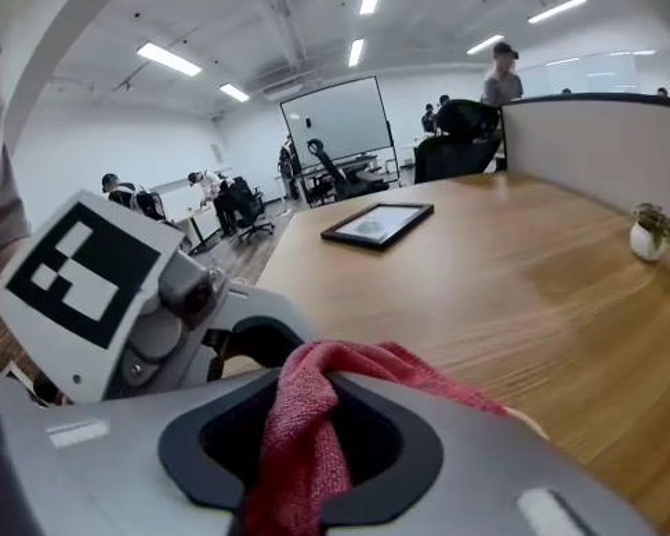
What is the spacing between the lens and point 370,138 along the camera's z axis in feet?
7.590

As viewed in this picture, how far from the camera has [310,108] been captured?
212.9cm

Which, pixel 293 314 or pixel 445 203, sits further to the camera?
pixel 445 203

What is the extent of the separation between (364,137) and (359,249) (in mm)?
2508

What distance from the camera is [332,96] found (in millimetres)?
2059

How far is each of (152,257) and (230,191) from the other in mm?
3042

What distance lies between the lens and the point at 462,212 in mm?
400

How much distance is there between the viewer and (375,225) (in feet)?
1.370

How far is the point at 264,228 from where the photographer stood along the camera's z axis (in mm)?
3476

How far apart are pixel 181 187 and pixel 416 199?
4.382m

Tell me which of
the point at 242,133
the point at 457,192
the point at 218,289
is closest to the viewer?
the point at 218,289

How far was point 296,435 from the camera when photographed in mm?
69

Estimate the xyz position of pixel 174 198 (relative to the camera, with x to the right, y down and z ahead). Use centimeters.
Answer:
(-290.1, -130.8, 305.8)

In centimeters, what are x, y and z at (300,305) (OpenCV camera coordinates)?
(-4.5, 5.0, 26.6)

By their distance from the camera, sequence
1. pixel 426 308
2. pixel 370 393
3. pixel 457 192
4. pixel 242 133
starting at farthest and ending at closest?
pixel 242 133
pixel 457 192
pixel 426 308
pixel 370 393

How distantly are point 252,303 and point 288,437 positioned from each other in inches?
3.46

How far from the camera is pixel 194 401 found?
55 mm

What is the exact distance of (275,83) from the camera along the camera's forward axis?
3.873m

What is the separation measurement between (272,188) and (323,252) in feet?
18.849

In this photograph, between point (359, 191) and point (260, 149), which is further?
point (260, 149)

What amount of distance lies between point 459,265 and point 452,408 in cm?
23.2

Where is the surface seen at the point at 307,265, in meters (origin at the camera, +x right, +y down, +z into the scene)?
(-0.048, -0.004, 0.359)

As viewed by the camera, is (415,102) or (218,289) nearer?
(218,289)
